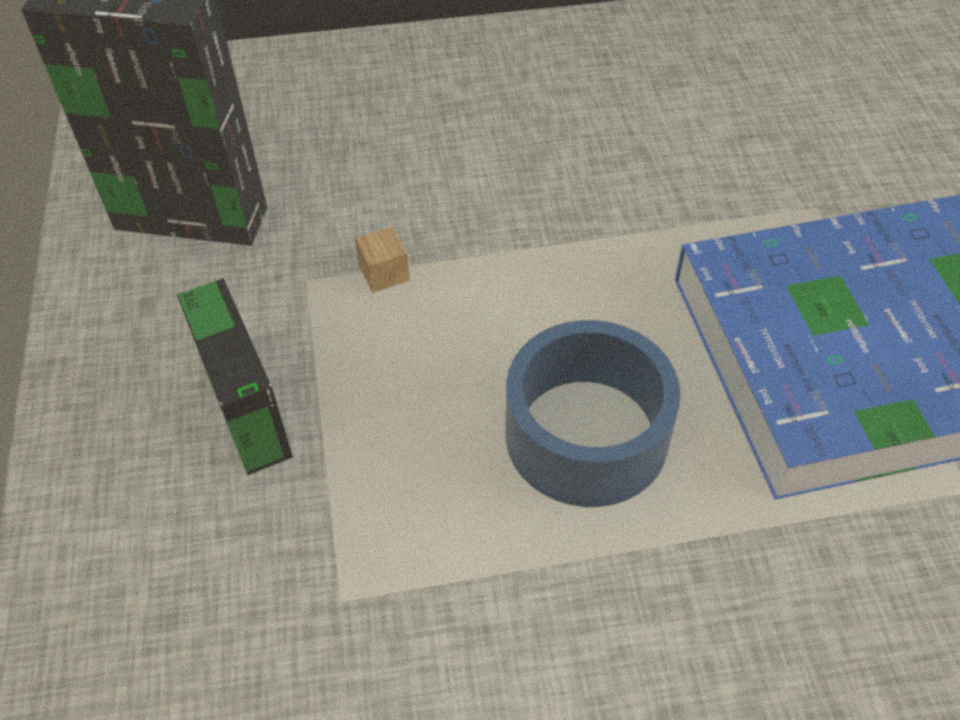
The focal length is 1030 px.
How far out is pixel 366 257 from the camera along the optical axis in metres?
0.644

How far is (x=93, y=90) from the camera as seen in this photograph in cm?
59.8

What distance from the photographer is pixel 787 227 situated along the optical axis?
0.643m

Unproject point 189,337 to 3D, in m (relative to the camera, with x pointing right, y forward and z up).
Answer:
(-0.181, 0.641, 0.014)

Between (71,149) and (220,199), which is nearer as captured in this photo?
(220,199)

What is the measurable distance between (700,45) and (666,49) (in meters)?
0.028

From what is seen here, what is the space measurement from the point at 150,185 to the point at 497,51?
0.994 ft

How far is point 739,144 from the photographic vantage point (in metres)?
0.742

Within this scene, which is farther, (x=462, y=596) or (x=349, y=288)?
(x=349, y=288)

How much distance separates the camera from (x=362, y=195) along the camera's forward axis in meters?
0.715

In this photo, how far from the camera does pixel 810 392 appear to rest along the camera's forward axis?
56.7 centimetres

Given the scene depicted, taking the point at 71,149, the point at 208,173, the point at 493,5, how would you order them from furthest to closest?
the point at 493,5 > the point at 71,149 > the point at 208,173

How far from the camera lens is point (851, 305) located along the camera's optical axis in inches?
23.78

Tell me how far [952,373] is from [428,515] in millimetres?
302

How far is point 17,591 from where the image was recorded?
53.9cm

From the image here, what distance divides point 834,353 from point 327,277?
1.039 ft

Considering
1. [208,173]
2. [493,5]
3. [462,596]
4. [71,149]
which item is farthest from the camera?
[493,5]

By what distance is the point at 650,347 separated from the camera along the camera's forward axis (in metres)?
0.570

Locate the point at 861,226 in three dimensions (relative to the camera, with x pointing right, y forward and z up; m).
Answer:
(0.239, 0.643, 0.084)

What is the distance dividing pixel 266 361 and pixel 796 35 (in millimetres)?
500

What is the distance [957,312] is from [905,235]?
6.4 cm

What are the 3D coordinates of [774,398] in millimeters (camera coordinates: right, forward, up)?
(162, 565, -21)

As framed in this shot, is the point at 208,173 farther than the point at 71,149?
No
